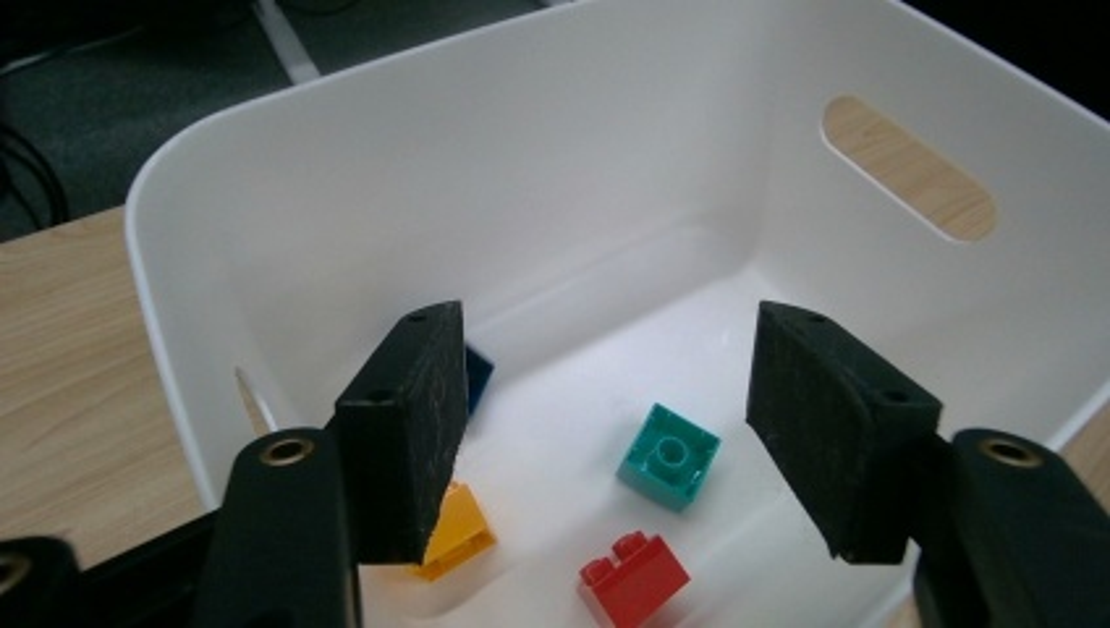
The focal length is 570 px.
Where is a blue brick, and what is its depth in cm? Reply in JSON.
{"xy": [663, 467], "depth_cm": 23.4}
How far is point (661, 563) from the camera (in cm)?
20.8
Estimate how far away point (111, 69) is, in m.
1.39
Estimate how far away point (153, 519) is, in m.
0.23
